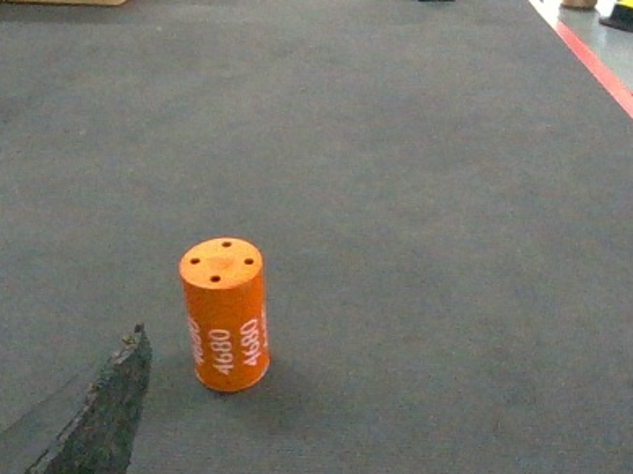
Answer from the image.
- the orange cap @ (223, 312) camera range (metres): 0.350
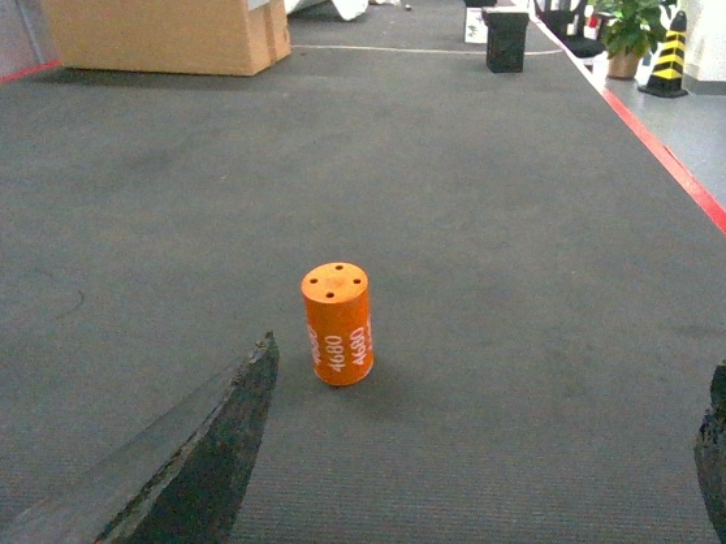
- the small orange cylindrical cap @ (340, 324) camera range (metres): 0.352
